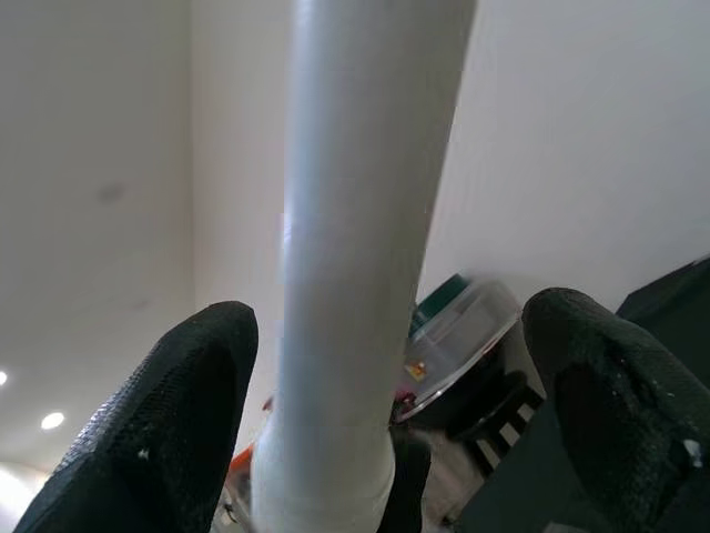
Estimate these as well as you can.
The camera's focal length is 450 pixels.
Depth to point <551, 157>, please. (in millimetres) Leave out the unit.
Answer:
828
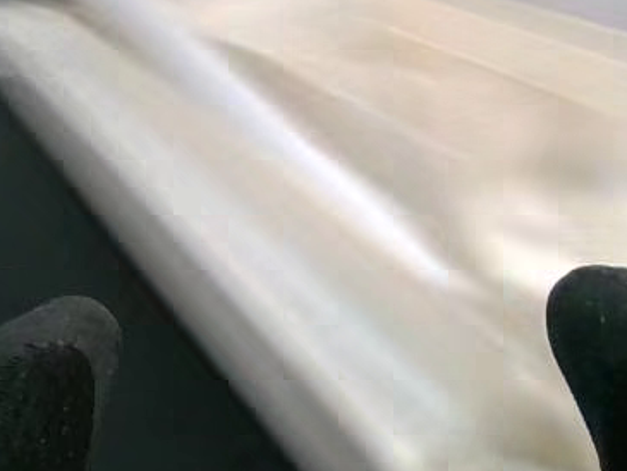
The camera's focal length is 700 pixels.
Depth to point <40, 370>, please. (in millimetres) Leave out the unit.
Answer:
74
